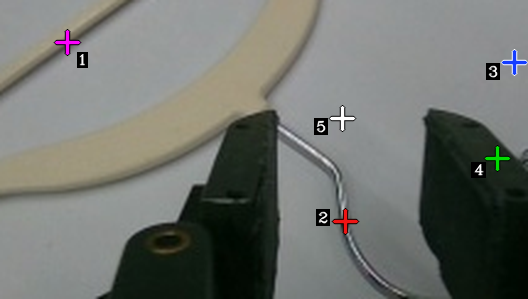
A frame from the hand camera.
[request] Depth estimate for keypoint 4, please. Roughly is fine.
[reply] Seen from the camera, keypoint 4 lies at a depth of 8 cm.
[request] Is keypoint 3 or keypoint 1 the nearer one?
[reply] Of keypoint 3 and keypoint 1, the shallower in depth is keypoint 3.
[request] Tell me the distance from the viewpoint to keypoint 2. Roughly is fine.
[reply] Keypoint 2 appears at a camera distance of 13 cm.
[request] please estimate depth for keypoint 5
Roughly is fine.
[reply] From where the picture was taken, keypoint 5 is about 15 cm away.
